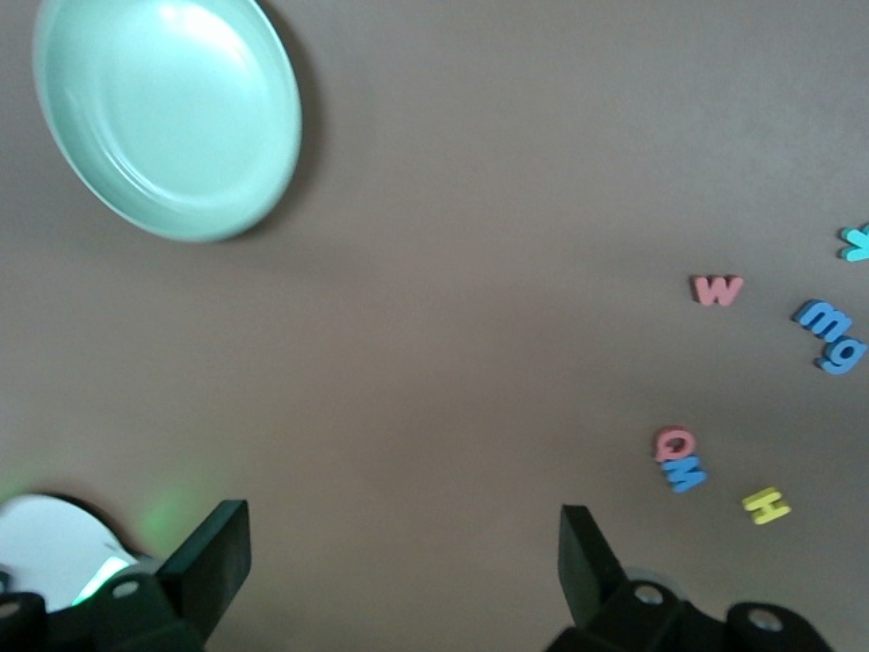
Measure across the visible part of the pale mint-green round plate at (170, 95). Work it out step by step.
Actual size ≈ 19.7 cm
Edges: (46, 120), (300, 120)
Size in pixels = 300 - 46 = 254 px
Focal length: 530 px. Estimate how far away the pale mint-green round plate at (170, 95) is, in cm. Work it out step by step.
Distance = focal length · actual size / size in pixels = 530 · 19.7 / 254 = 41.1 cm
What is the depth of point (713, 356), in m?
0.45
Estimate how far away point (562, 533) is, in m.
0.15
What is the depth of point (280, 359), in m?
0.49
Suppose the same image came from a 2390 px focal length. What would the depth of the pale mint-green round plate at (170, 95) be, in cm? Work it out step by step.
Distance = focal length · actual size / size in pixels = 2390 · 19.7 / 254 = 185.4 cm
